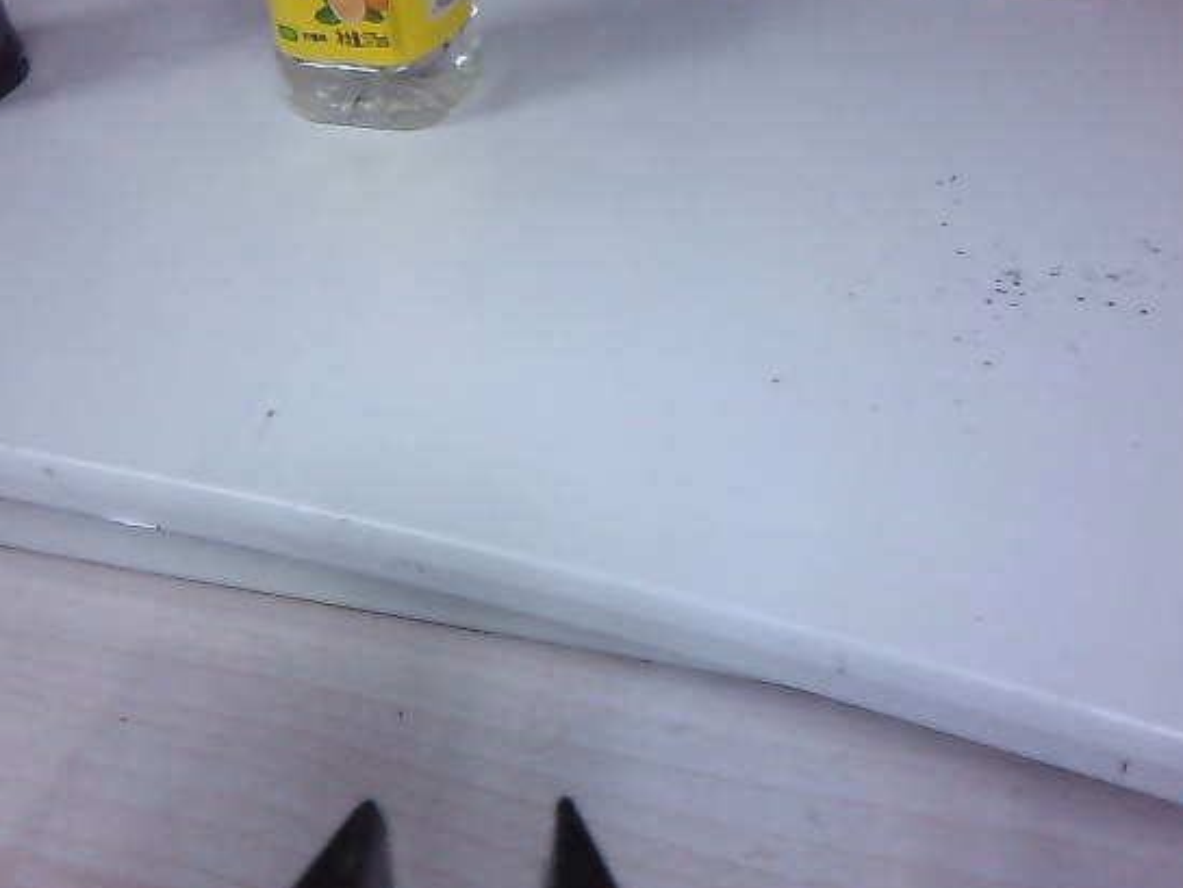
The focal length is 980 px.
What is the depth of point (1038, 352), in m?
0.218
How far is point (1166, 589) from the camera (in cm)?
17.1
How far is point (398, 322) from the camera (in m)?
0.239
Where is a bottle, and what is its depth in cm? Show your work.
Pixel: (376, 44)
Edge pixels: (272, 20), (472, 20)
Apparent span = 472 − 272 = 200 px
True span ≈ 6.1 cm
Depth = focal length × true span ÷ apparent span = 980 × 6.1 ÷ 200 = 29.9 cm
